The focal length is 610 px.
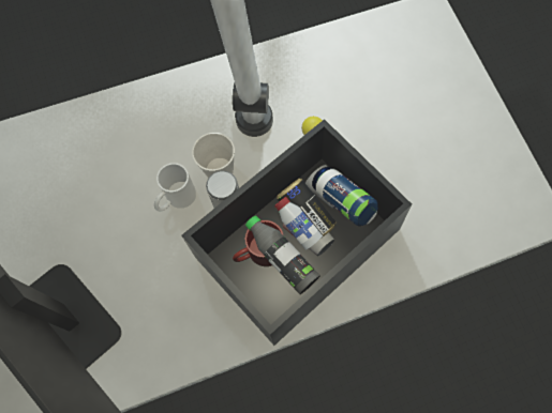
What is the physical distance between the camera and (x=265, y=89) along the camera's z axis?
134.6 centimetres

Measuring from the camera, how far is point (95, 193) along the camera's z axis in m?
1.439

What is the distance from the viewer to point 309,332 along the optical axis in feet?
4.298

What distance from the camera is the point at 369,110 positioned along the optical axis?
148.3 cm

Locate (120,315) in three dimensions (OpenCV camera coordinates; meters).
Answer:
(-0.325, 0.229, 1.342)

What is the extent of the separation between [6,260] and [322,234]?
0.687 meters

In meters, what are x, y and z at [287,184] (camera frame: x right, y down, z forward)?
(0.028, -0.050, 1.404)

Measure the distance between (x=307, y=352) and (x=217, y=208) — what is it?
34.14 inches

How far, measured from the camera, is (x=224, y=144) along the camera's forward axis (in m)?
1.393

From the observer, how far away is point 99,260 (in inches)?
54.52

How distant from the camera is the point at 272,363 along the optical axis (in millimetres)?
1933

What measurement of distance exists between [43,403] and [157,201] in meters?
0.569

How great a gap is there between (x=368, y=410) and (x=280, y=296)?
0.738 metres

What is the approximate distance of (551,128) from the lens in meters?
2.164

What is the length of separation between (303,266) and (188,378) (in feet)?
1.107

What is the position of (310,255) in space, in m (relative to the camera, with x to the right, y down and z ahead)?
(0.077, 0.108, 1.364)

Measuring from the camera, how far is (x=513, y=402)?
1.855 m
